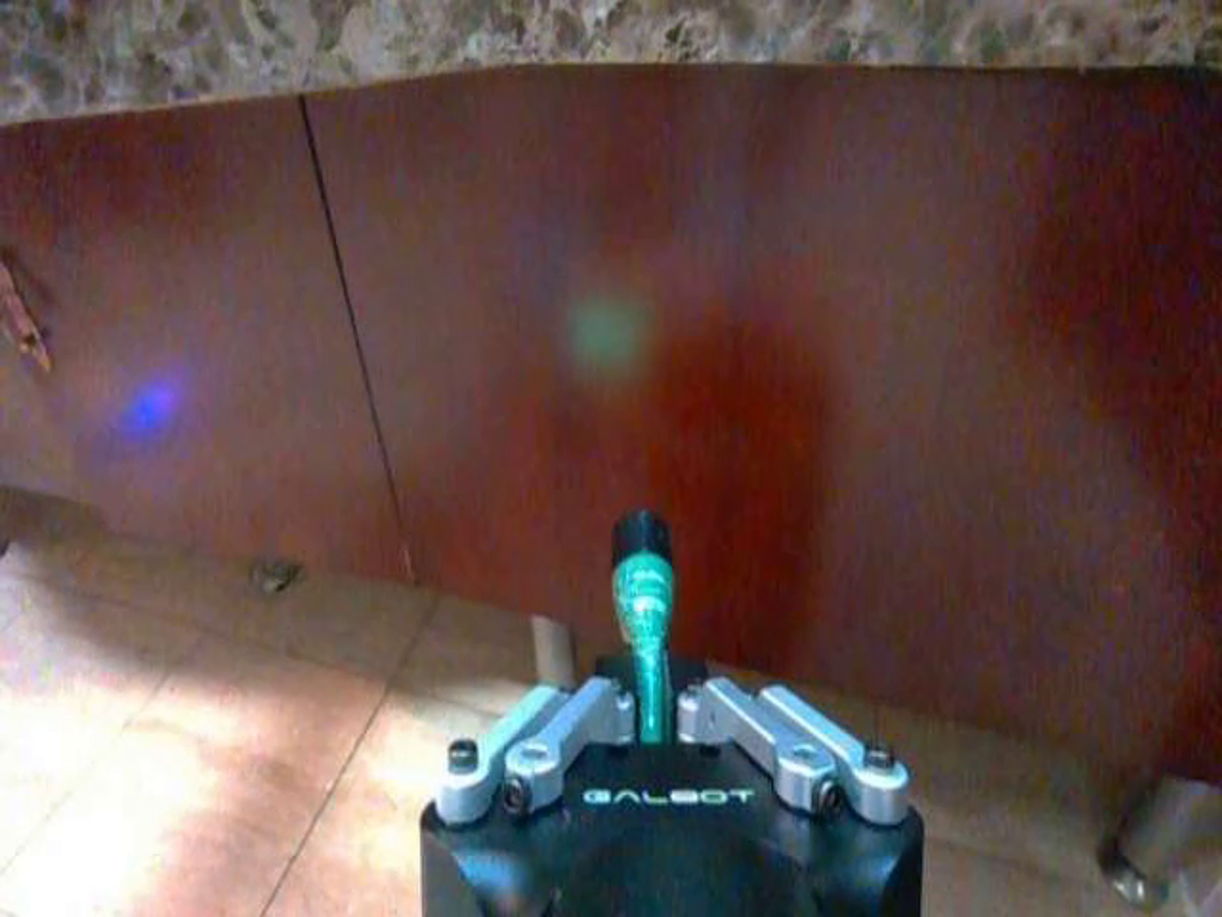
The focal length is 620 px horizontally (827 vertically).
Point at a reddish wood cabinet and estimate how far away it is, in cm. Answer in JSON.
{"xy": [860, 384], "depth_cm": 41.1}
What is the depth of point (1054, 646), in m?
0.45
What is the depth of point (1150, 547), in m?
0.40
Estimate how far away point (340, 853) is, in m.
0.68
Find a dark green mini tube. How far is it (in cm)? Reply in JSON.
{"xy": [644, 608], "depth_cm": 21.1}
